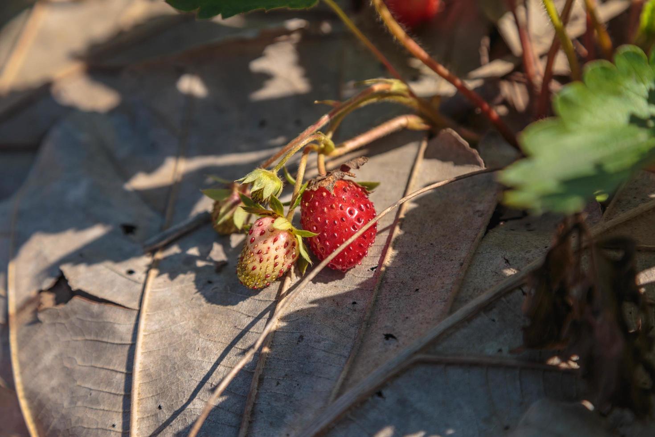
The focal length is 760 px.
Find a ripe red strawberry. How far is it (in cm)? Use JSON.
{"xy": [338, 221], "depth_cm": 20.7}
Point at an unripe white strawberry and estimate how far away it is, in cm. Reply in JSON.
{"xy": [267, 253], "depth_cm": 20.5}
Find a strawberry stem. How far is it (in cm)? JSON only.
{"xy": [328, 118], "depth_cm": 22.2}
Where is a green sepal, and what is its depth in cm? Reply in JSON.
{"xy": [263, 184], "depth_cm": 20.7}
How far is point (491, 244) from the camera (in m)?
0.208
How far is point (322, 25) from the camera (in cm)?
29.7
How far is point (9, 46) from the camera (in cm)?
32.6
